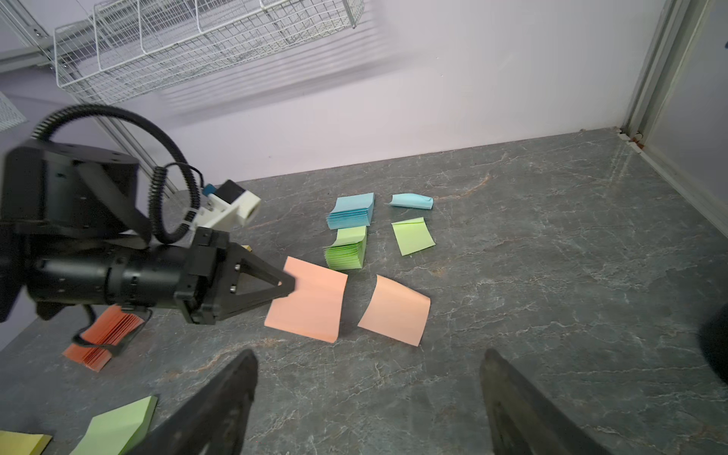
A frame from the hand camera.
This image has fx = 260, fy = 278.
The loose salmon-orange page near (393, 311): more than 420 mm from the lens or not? No
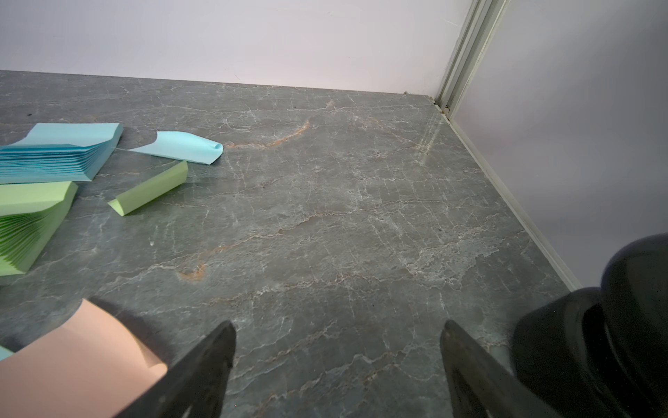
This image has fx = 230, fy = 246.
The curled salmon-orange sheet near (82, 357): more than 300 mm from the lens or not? No
